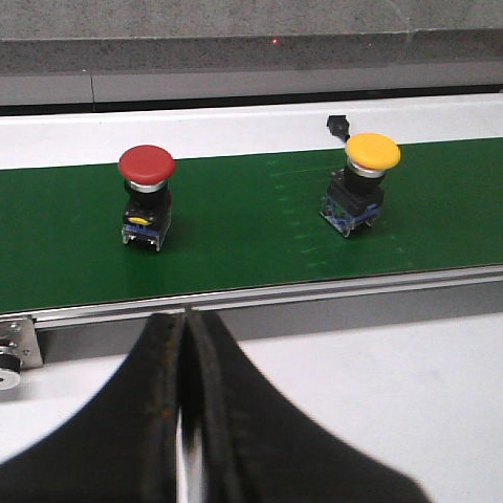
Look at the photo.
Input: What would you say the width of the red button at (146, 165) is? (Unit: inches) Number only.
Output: 1.5
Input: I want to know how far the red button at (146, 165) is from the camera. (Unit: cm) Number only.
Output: 34.4
